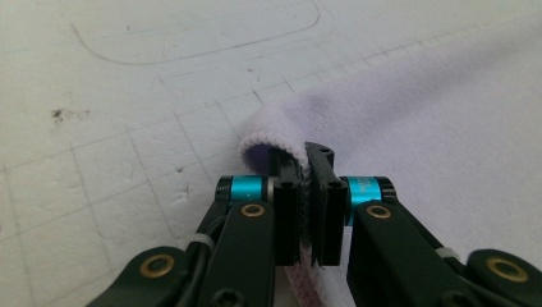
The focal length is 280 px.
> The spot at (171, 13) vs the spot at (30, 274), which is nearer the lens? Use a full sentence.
From the camera's viewpoint, the closer of the spot at (171, 13) and the spot at (30, 274) is the spot at (30, 274).
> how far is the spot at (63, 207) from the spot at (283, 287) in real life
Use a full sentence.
Taking depth into account, the spot at (283, 287) and the spot at (63, 207) are 75 millimeters apart.
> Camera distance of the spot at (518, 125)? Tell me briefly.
The spot at (518, 125) sits 168 millimeters from the camera.
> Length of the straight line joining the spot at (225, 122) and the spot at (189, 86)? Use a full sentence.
The distance of the spot at (225, 122) from the spot at (189, 86) is about 26 millimeters.
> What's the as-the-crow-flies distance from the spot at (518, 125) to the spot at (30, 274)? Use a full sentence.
distance from the spot at (518, 125) to the spot at (30, 274) is roughly 243 millimeters
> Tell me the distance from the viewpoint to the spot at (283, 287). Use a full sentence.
The range from the camera to the spot at (283, 287) is 80 millimeters.
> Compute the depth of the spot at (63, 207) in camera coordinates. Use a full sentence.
Relative to the camera, the spot at (63, 207) sits at a depth of 90 millimeters.
